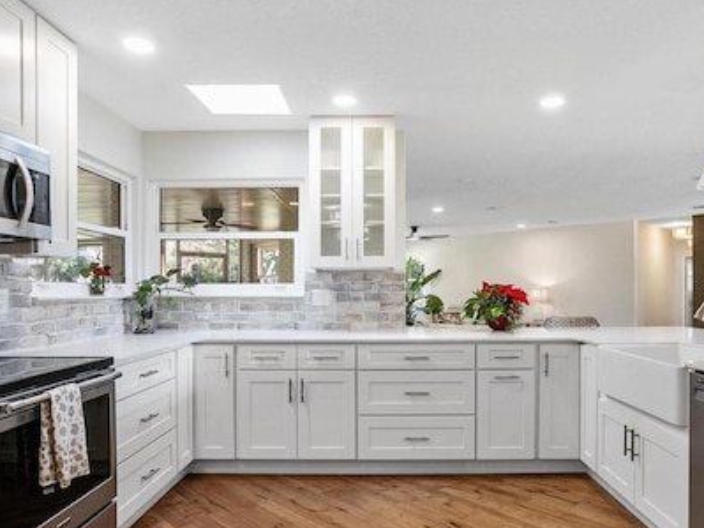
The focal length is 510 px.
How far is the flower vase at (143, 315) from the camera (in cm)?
356.6
